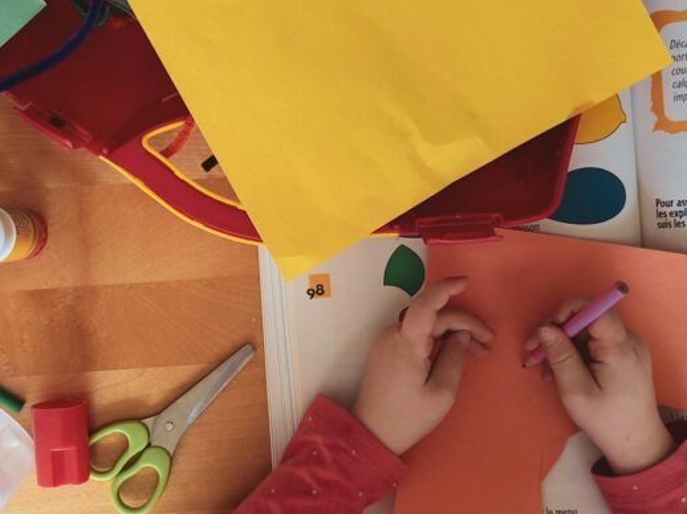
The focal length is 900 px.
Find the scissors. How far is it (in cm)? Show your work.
Location: (162, 435)
Edges: (112, 497), (247, 345)
Size in the image = sqrt((247 - 112)^2 + (497 - 345)^2) = 203 px
Actual size: about 11.0 cm
Distance = focal length * actual size / size in the image = 900 * 11.0 / 203 = 48.8 cm
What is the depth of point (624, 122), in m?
0.486
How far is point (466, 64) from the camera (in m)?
0.354
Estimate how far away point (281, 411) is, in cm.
48.9
